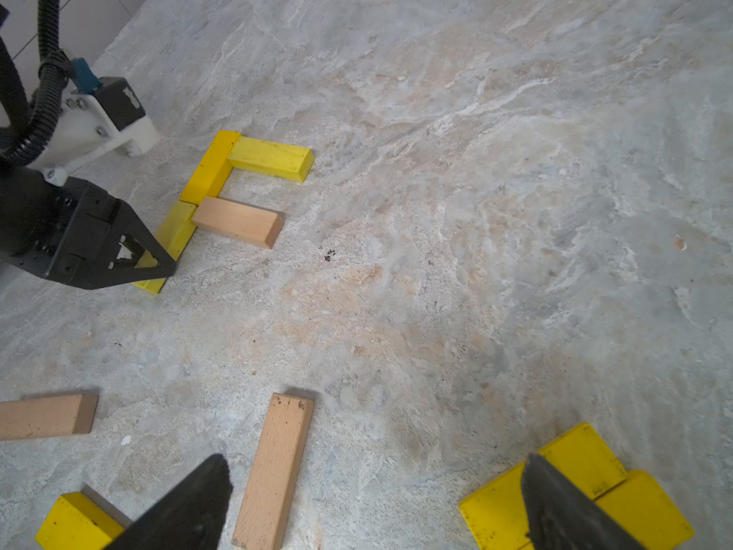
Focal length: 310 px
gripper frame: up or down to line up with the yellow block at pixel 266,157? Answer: Up
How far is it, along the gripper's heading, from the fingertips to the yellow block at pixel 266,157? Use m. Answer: ~0.275 meters
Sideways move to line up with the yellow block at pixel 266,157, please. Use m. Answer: 0.109 meters left
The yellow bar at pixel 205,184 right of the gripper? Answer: No
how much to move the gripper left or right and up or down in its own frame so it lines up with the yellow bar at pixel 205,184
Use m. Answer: 0.173 meters left / 0.037 meters up
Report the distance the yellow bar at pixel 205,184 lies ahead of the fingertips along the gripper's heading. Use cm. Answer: ~26.7 centimeters
